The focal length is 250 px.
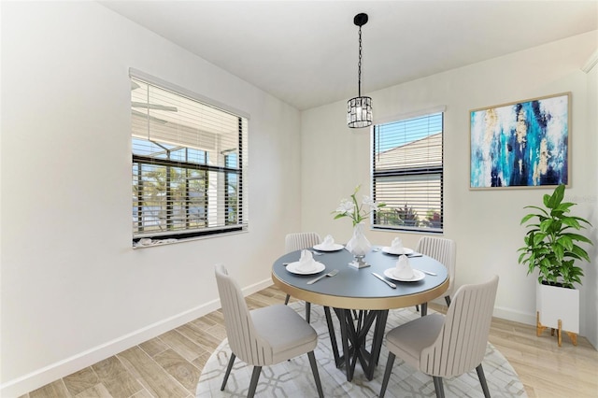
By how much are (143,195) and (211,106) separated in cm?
126

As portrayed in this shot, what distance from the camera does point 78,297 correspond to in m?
1.91

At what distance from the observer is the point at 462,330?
1.23m

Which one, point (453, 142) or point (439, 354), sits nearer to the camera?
point (439, 354)

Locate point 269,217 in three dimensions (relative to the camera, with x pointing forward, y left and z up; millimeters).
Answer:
(3746, 433, -268)

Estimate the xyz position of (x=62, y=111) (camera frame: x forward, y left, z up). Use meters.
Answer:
(1.83, 1.71, 0.63)

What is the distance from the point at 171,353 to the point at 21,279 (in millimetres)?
1153

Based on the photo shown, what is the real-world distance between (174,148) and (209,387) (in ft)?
6.79

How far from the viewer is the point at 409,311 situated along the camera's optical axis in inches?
111

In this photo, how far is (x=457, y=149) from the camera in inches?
116

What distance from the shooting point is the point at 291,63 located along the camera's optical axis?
9.27 feet

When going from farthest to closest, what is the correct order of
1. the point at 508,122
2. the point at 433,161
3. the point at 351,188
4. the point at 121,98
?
the point at 351,188 → the point at 433,161 → the point at 508,122 → the point at 121,98

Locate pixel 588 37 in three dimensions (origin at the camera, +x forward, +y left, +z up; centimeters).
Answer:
(230, -261, 146)

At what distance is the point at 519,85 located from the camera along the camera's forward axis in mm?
2600

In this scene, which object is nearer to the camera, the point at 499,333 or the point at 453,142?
the point at 499,333

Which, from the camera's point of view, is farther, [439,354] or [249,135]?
[249,135]

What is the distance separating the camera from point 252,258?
3.46m

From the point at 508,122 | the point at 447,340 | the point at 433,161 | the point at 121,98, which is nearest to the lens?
the point at 447,340

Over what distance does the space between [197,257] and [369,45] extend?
279 centimetres

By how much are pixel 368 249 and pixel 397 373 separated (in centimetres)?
90

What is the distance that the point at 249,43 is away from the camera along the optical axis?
2471 mm

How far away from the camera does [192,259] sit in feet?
8.85

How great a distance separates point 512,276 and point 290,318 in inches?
97.9
